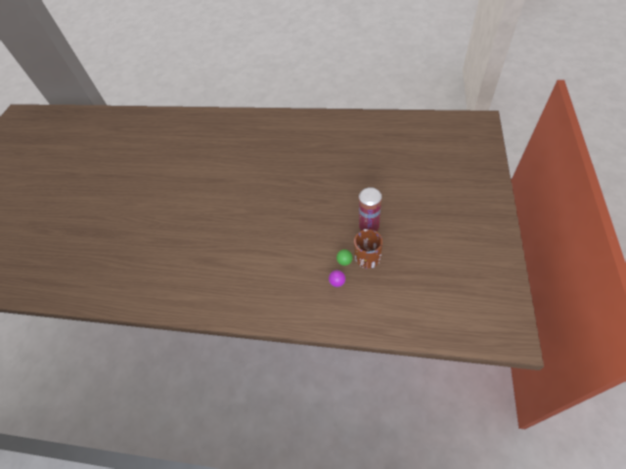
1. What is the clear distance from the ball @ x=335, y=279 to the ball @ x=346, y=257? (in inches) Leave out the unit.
0.9
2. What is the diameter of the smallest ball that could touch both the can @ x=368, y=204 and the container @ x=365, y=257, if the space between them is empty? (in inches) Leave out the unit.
1.2
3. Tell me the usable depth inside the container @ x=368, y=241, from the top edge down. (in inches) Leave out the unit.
2.8
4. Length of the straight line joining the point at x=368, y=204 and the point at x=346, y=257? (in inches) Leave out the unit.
5.5
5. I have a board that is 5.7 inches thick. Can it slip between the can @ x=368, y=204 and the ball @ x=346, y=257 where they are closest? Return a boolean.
False
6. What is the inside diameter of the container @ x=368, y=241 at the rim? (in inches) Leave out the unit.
2.4
